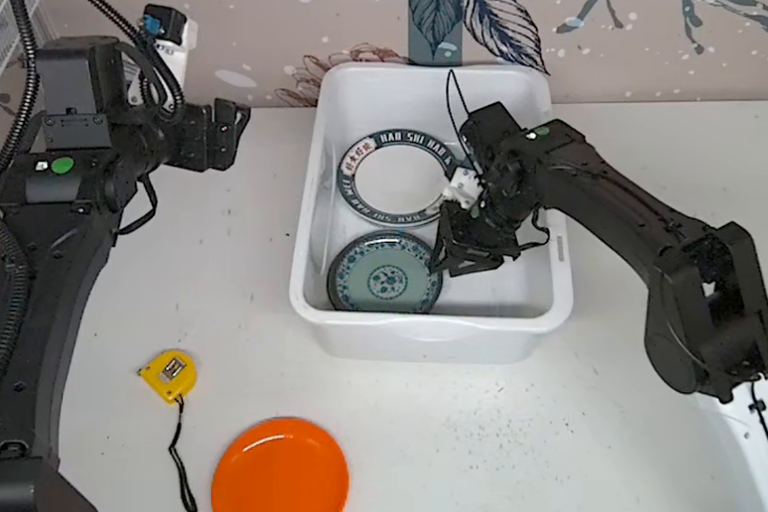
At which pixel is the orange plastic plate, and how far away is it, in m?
(282, 486), 0.846 m
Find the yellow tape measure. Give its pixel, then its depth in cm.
(173, 373), 92.5 cm
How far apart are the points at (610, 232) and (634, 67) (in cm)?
60.8
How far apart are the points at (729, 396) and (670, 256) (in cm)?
12.9
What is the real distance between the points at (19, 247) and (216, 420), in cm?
46.5
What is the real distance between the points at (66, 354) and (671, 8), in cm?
96.4
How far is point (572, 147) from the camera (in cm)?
77.2
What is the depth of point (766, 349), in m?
0.649
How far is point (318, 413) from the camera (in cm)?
92.1
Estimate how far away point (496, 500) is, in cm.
85.5
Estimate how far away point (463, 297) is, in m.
1.005
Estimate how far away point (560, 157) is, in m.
0.764
